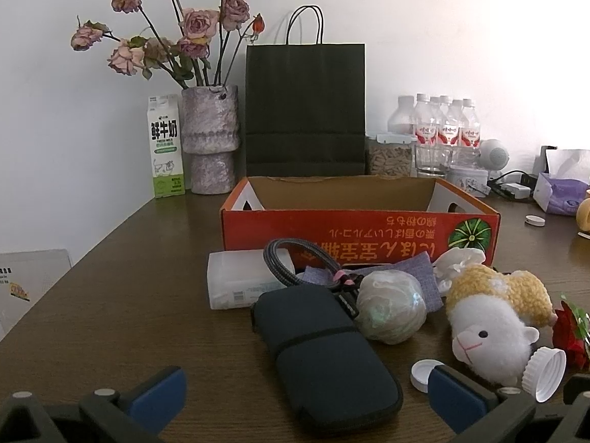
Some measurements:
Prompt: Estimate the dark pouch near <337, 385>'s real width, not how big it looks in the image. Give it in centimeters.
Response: About 6.8 cm, judging by the image.

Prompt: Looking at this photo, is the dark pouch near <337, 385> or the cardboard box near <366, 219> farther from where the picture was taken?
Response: The more distant is the cardboard box.

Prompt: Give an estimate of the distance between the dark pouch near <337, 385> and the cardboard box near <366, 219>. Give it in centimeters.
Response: Estimated: 22.4 cm.

